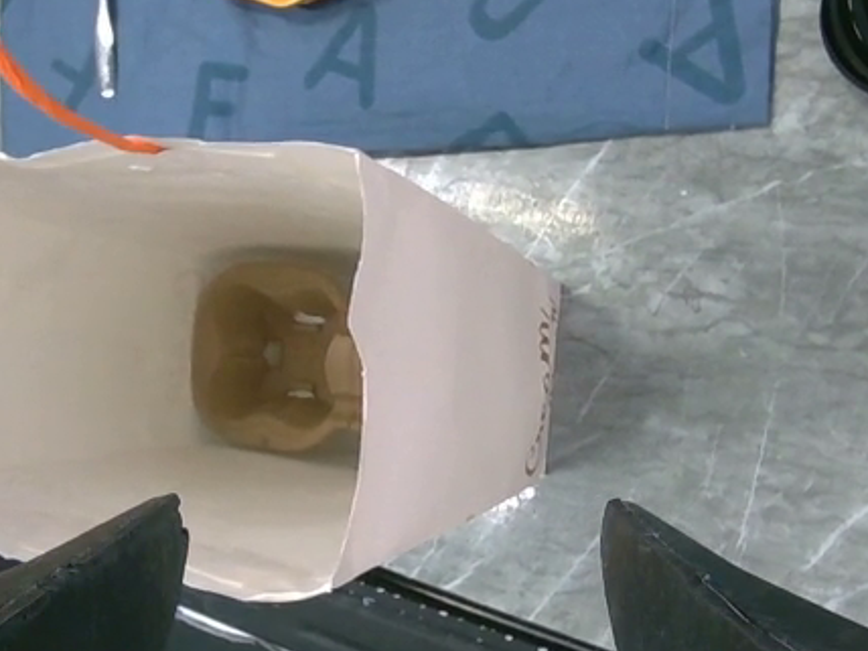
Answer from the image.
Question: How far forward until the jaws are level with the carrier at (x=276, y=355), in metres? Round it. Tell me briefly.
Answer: Something like 0.27 meters.

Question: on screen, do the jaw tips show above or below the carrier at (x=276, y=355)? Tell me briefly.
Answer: The jaw tips appear below the carrier at (x=276, y=355) in the photo.

